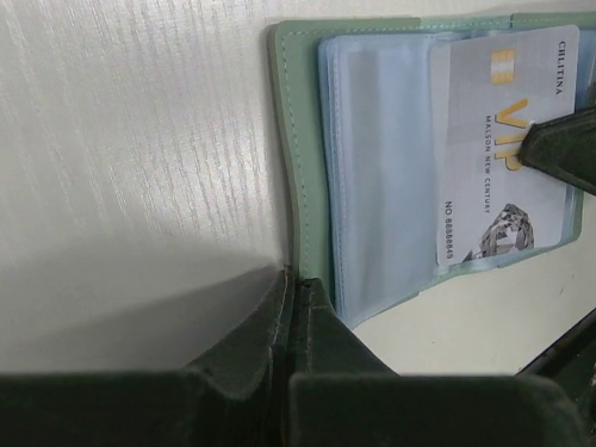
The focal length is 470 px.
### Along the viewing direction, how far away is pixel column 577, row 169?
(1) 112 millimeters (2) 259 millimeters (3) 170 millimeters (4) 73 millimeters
3

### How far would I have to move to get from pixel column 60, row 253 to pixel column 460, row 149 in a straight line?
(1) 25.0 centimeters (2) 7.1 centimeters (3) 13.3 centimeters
3

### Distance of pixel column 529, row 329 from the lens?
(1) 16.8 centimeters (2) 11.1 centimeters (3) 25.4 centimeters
3

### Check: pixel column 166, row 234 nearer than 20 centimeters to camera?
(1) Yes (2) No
1

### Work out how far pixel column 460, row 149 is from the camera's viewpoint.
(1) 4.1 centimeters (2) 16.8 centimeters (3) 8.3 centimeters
2

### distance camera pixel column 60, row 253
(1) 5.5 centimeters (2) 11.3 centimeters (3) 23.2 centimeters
2

